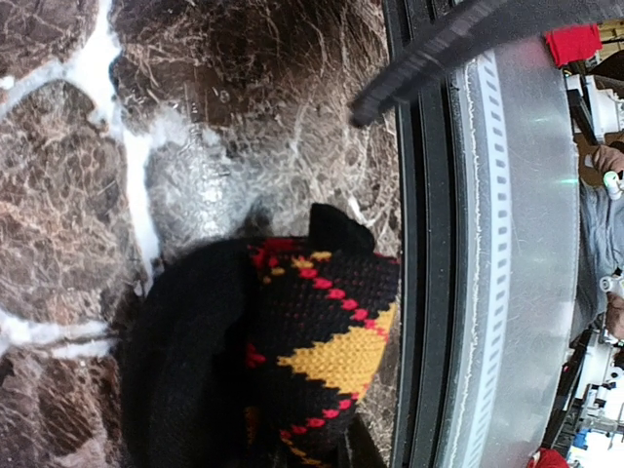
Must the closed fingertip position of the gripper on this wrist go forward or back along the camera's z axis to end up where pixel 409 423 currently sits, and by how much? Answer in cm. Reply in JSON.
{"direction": "forward", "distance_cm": 6.0}

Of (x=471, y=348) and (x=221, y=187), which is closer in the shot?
(x=221, y=187)

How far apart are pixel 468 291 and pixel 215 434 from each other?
154mm

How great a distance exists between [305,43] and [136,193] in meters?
0.074

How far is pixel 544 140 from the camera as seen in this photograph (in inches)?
10.71

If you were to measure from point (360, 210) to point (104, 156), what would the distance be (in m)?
0.084

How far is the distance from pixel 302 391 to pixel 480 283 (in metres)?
0.149

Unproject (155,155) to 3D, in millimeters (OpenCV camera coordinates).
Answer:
(-37, -20, 77)

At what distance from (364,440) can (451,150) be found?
0.143 metres

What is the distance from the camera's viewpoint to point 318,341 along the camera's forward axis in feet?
0.217

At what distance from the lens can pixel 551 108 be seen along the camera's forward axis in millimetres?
304

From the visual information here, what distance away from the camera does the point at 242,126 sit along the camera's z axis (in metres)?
0.090

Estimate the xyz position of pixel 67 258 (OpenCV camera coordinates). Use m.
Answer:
(-0.055, 0.005, 0.065)

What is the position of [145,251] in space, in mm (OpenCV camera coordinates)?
(-39, 4, 76)

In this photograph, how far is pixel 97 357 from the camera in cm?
6.8

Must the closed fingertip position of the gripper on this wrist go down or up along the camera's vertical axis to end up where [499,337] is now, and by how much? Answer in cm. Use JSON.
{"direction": "down", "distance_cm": 2.1}

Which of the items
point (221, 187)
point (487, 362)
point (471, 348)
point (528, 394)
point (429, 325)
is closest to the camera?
point (221, 187)

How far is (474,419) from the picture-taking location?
0.192 meters

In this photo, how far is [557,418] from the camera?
0.501 meters

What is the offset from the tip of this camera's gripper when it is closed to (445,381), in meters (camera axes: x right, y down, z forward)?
(0.077, 0.031, 0.075)

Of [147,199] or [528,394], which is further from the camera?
[528,394]

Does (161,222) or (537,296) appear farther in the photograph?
(537,296)

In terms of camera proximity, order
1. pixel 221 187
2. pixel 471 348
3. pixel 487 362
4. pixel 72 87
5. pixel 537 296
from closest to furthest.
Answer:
pixel 72 87 → pixel 221 187 → pixel 471 348 → pixel 487 362 → pixel 537 296

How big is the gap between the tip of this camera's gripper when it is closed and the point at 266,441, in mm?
28

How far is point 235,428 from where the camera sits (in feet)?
0.224

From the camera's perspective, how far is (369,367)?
70 millimetres
